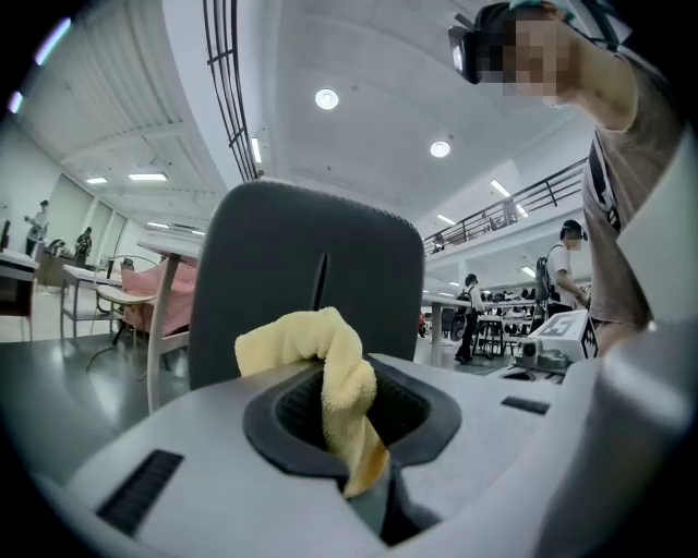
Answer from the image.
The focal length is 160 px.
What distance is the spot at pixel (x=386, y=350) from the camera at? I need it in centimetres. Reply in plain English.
The estimated depth of the spot at pixel (x=386, y=350) from the camera is 24.9 centimetres.
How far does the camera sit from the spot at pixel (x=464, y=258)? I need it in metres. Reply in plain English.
The spot at pixel (x=464, y=258) is at a depth of 4.098 metres.
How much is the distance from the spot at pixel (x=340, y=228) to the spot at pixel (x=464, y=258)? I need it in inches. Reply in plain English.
A straight line from the spot at pixel (x=340, y=228) to the spot at pixel (x=464, y=258) would be 201.6 inches long.
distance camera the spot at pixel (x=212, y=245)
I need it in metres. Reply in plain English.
The spot at pixel (x=212, y=245) has a depth from the camera of 0.186 metres.
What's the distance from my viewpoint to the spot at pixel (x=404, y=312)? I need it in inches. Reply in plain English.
The camera is separated from the spot at pixel (x=404, y=312) by 10.0 inches.
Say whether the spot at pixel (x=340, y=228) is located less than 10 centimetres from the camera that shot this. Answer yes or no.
no
